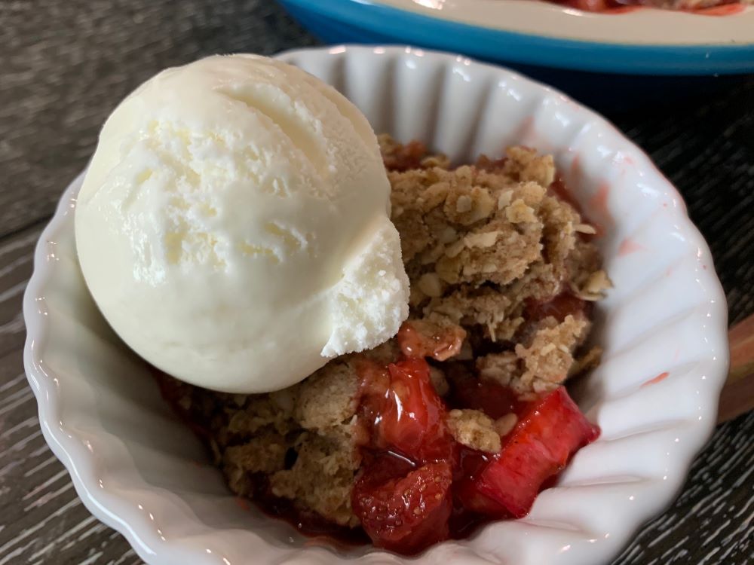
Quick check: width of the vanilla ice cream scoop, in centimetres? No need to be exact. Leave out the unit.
5
